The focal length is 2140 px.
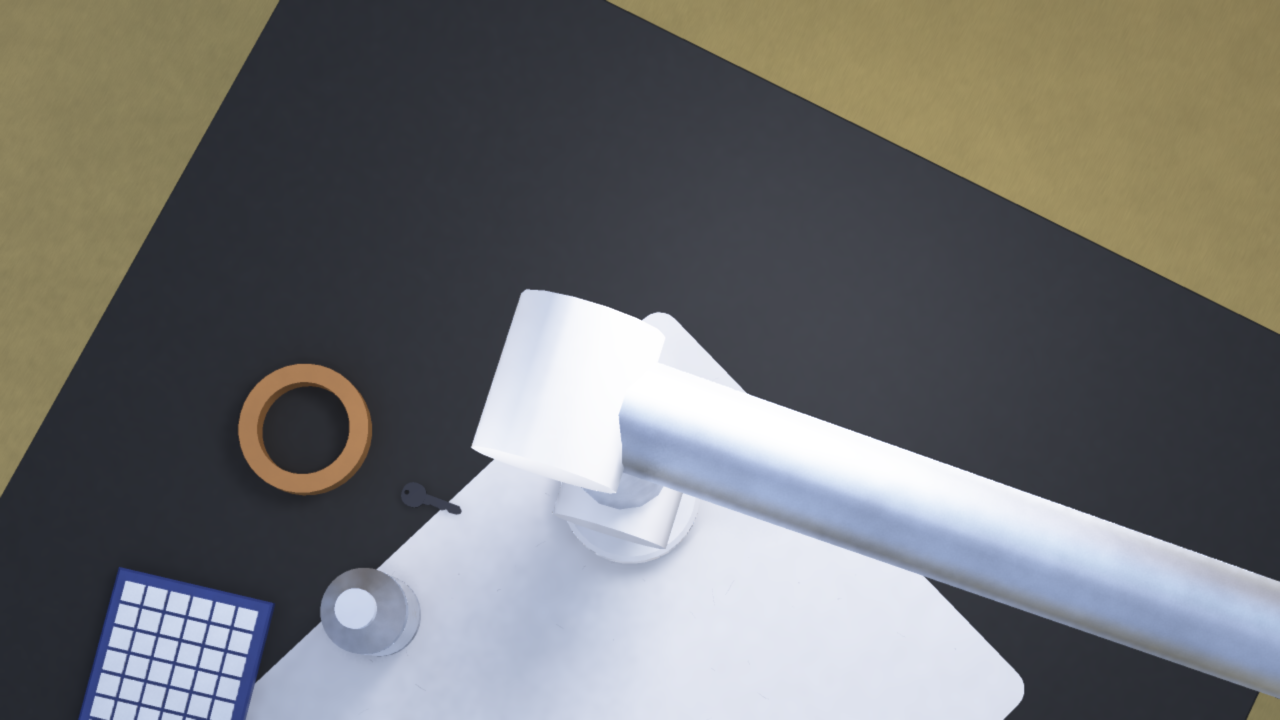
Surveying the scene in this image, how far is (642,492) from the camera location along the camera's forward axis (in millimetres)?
1480

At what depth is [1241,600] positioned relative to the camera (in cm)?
125.2

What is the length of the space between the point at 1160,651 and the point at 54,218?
5.128 feet

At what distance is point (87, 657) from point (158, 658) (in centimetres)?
6.3

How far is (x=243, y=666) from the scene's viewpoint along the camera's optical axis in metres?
1.731

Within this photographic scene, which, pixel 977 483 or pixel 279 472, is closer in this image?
pixel 977 483

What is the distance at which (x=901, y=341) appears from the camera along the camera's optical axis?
5.858ft

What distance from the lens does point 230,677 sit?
5.686ft

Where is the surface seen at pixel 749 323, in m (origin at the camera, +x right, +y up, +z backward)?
(0.091, 0.030, -1.789)

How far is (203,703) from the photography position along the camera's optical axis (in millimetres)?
1727

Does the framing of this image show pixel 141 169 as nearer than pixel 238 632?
No

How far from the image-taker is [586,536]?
172.7 centimetres

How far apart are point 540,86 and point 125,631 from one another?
56.7 cm

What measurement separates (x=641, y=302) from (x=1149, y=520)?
0.455 m

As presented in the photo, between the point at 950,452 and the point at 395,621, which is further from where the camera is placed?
the point at 950,452

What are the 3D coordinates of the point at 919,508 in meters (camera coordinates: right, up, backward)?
(0.159, -0.085, -1.223)

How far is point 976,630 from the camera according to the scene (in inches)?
68.85
